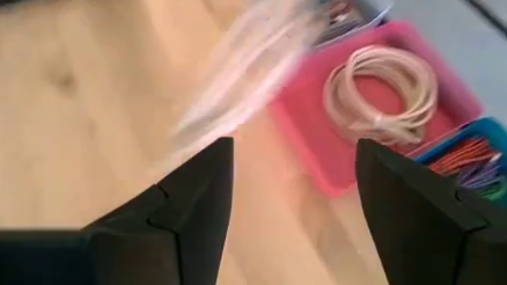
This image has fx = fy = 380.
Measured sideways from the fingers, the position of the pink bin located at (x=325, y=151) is 8 centimeters right.
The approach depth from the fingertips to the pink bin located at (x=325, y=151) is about 37 centimeters.
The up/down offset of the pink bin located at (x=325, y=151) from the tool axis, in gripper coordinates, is 21 centimeters down.
